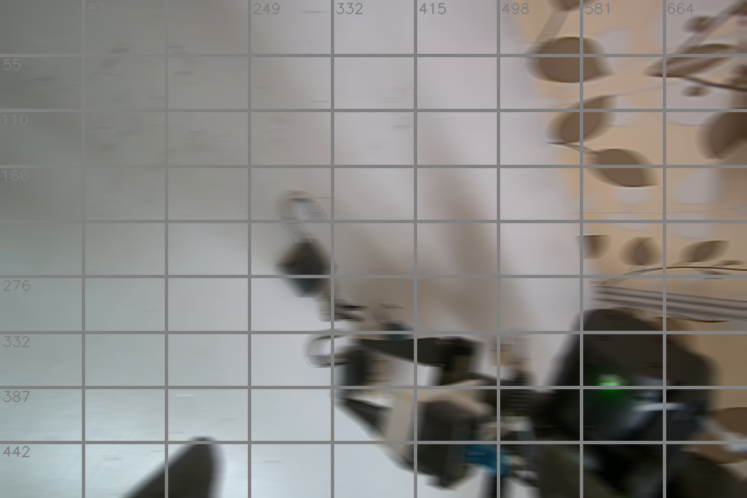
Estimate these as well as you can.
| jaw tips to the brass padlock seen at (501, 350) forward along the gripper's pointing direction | 0.318 meters. |
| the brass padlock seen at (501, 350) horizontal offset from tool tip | 0.194 meters right. |
